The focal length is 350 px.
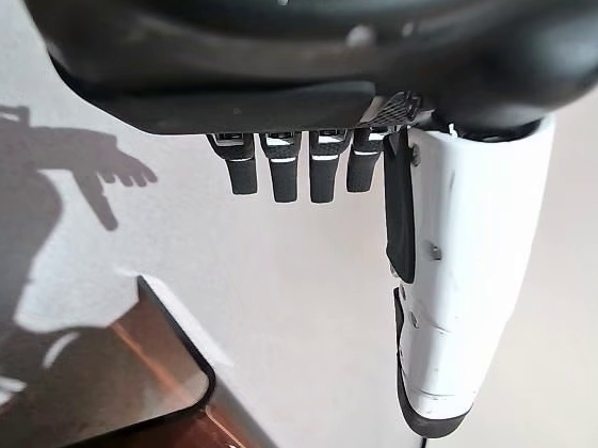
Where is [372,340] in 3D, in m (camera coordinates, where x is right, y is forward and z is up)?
(0.230, 1.070, -0.365)

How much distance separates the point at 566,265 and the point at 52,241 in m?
1.11

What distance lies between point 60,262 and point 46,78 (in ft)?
0.80

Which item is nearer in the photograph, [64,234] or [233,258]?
[64,234]

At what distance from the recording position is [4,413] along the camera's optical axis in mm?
459

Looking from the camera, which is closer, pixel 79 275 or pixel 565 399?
pixel 79 275

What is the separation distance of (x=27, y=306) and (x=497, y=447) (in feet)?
4.53

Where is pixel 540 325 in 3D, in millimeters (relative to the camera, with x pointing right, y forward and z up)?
(684, 961, -288)

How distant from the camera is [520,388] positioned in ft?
3.43

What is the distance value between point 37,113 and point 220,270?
367 millimetres

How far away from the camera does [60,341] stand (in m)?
0.49

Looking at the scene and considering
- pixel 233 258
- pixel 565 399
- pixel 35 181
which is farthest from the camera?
pixel 565 399

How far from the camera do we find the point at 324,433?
3.214ft

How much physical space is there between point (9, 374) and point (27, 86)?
0.37 metres

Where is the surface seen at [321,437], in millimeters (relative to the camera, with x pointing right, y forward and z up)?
(64, 975, -606)

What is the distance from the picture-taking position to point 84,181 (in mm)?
485

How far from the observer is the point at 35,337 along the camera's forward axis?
47.2 centimetres

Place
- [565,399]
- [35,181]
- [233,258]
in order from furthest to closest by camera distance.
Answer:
[565,399] → [233,258] → [35,181]

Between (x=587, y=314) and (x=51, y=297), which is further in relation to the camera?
(x=587, y=314)

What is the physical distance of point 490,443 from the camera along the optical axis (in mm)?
1145

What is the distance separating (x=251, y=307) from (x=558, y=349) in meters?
0.88

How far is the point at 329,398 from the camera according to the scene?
97.0cm

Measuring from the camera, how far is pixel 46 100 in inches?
17.35
